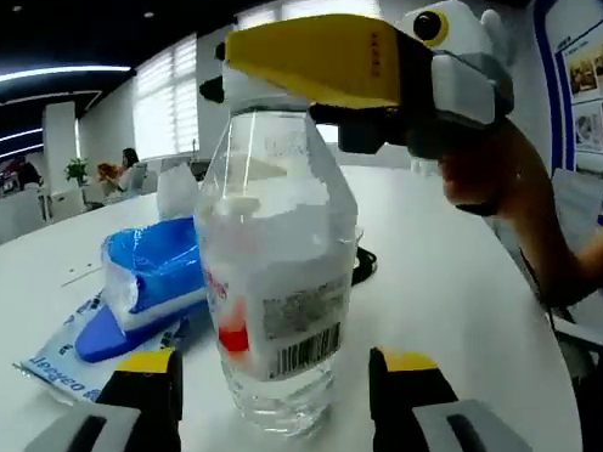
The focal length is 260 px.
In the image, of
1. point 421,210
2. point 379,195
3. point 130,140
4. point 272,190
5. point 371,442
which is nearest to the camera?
point 272,190

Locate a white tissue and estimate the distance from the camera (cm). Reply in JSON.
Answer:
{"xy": [178, 188], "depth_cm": 20.9}

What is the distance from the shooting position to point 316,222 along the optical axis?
0.253 ft

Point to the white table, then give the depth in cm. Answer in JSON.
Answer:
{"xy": [457, 300], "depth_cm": 22.8}

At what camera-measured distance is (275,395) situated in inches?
3.69

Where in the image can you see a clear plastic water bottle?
[275,288]

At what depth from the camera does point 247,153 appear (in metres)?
0.074

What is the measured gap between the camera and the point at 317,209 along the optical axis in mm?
77

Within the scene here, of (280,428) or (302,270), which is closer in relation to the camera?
(302,270)

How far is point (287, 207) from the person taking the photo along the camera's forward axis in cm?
7.4

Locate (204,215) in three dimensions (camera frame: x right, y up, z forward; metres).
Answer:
(-0.030, 0.003, 0.077)

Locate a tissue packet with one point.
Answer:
(62, 355)

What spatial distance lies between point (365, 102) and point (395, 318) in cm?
20.3

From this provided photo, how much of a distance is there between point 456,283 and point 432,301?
0.056 metres

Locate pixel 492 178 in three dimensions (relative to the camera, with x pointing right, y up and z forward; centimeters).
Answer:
(10.8, 2.7, 11.3)

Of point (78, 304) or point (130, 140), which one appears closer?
point (78, 304)

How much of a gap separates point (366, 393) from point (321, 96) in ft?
0.553

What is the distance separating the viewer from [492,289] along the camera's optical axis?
0.235 metres

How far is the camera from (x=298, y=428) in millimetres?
109

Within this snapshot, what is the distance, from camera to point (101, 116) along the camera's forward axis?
12.930ft

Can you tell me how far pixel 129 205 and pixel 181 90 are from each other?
10.679ft

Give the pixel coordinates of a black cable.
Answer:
[366, 264]
